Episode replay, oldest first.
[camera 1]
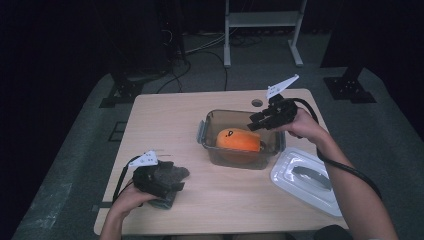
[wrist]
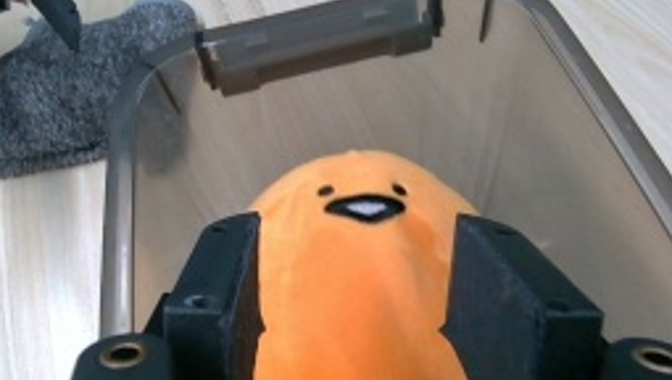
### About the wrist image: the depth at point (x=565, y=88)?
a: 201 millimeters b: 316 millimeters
a

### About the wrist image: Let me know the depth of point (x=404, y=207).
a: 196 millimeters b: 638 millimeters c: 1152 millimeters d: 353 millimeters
a

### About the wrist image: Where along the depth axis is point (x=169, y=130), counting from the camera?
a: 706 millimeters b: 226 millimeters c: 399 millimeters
b

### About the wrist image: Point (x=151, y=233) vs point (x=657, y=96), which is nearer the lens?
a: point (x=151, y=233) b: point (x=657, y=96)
a

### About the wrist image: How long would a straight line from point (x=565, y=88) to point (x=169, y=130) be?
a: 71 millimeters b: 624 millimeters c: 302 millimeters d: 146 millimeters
d

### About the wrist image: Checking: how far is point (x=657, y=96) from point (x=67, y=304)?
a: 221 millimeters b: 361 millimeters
b

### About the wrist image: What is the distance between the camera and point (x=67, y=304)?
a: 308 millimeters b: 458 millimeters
a

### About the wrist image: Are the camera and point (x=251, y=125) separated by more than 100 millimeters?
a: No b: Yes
b

